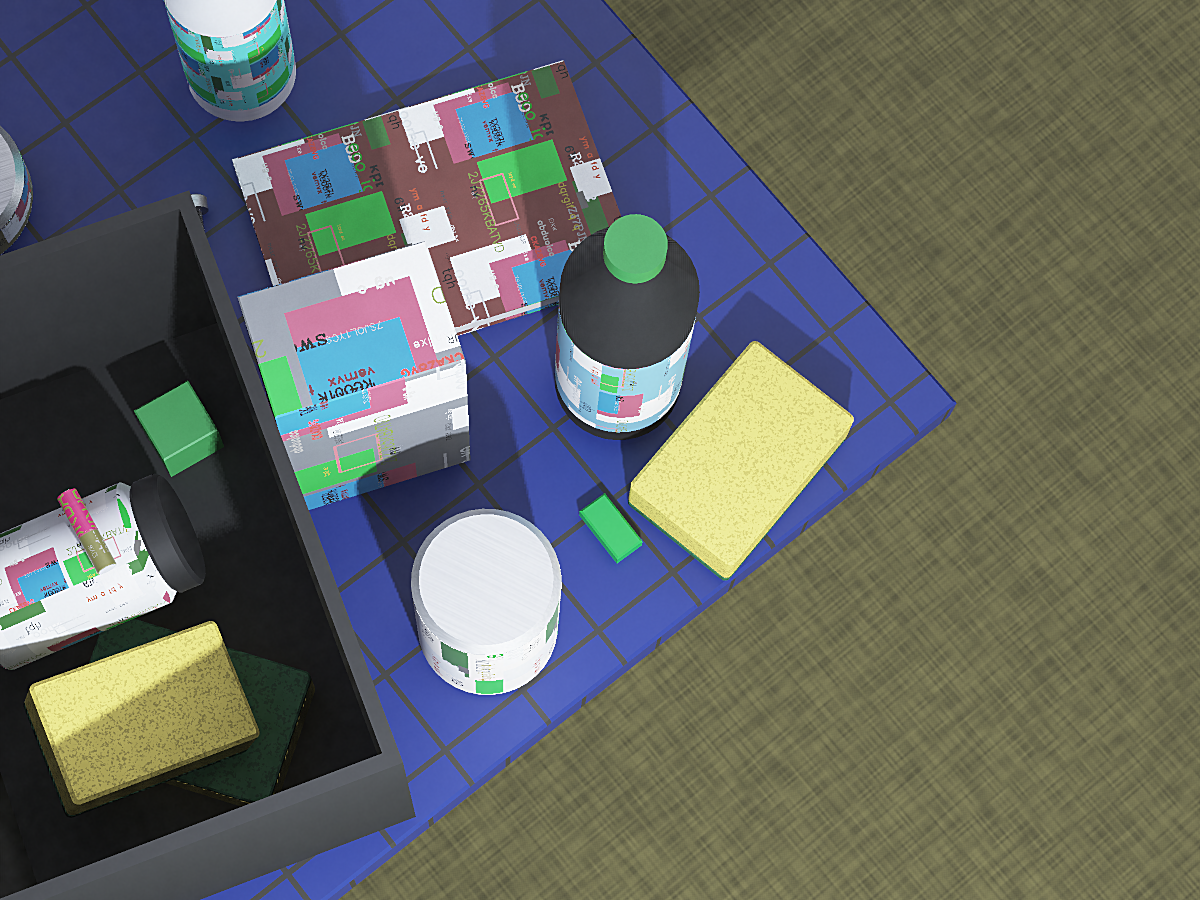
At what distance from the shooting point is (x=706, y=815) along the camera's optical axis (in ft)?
7.072

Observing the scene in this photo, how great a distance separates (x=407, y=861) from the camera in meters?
2.136

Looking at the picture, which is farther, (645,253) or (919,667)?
(919,667)

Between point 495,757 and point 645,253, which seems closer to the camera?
point 645,253

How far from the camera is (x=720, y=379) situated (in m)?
1.360

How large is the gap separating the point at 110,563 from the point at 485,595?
7.26 inches

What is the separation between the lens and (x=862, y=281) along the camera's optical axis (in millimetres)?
2298

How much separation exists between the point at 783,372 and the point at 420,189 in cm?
22.7

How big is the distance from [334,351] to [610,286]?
0.445 feet

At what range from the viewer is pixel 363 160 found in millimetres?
1411

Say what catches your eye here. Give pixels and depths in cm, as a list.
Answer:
- block (179, 428): 134.2 cm
- battery (86, 531): 125.0 cm

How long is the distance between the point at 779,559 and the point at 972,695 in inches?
8.00

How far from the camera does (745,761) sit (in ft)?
7.119

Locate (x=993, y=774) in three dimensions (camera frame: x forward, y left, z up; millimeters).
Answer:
(2174, -336, -277)

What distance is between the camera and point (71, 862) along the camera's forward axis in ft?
4.290

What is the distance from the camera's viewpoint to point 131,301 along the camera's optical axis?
51.92 inches

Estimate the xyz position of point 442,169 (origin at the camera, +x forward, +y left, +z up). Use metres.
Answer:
(1.411, 0.087, 0.156)

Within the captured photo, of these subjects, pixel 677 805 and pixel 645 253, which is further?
pixel 677 805
